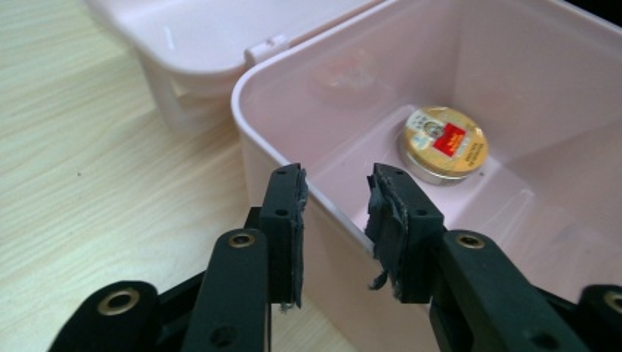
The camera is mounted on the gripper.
Using the camera axes x right, y down, z forward, what are the x, y, z coordinates of the lid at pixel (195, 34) in cm?
(-7.4, -9.2, 20.6)
